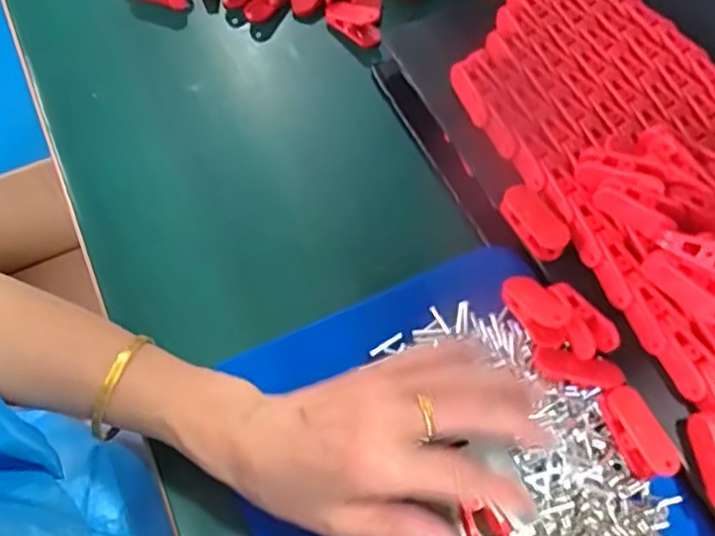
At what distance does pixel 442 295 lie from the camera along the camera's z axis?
1.302 ft

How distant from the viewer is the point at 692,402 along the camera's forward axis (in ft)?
1.17

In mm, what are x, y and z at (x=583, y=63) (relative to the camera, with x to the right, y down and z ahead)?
(152, -138, 448)

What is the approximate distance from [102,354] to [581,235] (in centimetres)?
28.5

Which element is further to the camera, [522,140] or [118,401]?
[522,140]

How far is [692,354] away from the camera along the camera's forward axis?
0.36m

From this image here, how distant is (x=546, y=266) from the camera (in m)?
0.41

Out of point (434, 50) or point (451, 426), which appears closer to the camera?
point (451, 426)

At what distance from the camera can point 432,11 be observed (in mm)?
500

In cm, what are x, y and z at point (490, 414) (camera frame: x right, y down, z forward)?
(5.5, 6.2, 26.9)

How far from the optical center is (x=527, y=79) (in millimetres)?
438

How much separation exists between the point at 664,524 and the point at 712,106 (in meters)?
0.27

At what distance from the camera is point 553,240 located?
0.39 m

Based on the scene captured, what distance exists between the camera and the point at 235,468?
27.8cm

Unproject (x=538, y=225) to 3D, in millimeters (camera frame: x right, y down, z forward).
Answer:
(107, -25, 388)

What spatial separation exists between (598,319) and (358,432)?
0.565ft

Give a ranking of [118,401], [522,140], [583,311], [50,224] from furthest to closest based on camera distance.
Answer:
[50,224], [522,140], [583,311], [118,401]

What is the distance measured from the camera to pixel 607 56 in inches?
17.85

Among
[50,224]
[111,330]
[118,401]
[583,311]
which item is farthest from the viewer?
[50,224]

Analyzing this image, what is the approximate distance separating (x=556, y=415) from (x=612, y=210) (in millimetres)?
127

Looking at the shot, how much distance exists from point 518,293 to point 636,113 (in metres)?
0.15

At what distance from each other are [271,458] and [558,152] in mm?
265

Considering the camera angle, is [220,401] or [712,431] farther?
[712,431]
